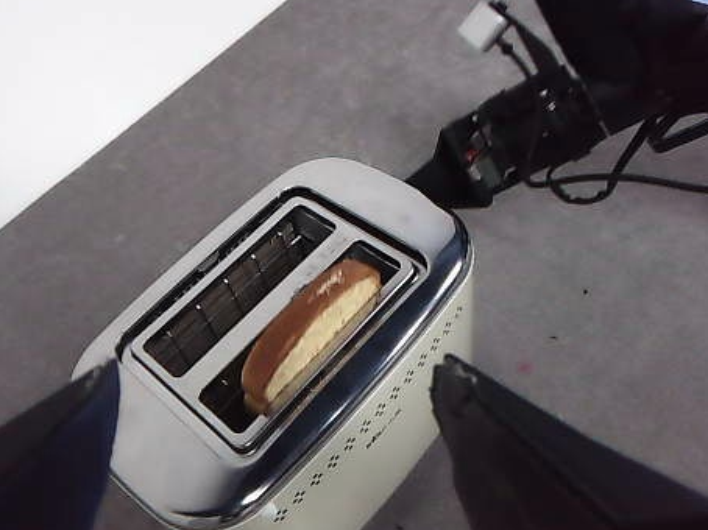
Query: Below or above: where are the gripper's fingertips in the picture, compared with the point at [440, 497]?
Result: above
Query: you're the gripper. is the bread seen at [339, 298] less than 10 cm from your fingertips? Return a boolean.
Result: false
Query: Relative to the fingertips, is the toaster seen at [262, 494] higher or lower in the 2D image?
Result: lower
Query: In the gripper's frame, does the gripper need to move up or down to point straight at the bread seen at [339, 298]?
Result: down
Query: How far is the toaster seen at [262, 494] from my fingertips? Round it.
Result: approximately 0.25 m
